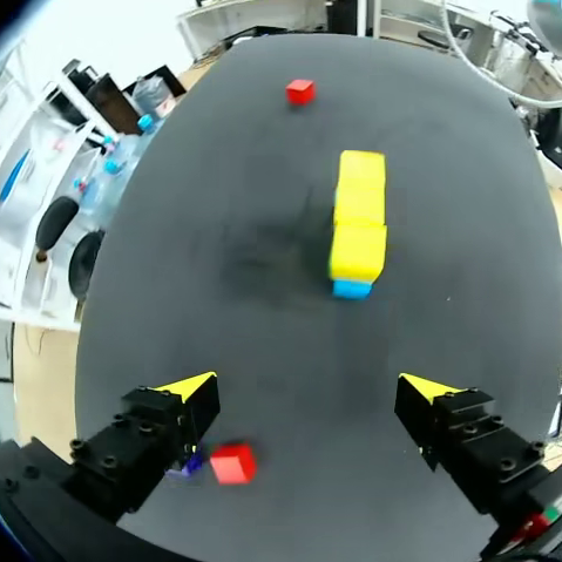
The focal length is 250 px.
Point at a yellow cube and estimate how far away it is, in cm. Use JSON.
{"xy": [358, 249], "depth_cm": 14.5}
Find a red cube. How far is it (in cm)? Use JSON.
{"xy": [232, 462], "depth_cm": 17.4}
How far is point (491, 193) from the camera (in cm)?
24.1
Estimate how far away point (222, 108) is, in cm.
31.2
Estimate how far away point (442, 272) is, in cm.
22.5
